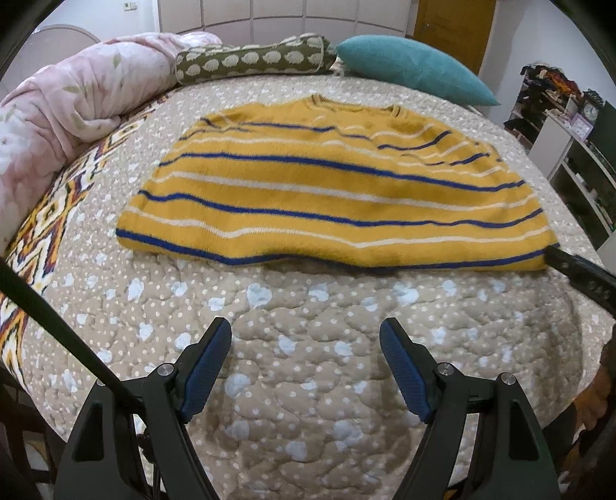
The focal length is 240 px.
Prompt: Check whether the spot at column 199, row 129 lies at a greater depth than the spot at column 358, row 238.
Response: yes

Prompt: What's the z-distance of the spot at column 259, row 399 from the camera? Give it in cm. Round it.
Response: approx. 11 centimetres

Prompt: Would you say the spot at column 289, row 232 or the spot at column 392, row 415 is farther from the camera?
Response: the spot at column 289, row 232

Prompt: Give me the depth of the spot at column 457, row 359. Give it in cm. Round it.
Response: approx. 12 centimetres

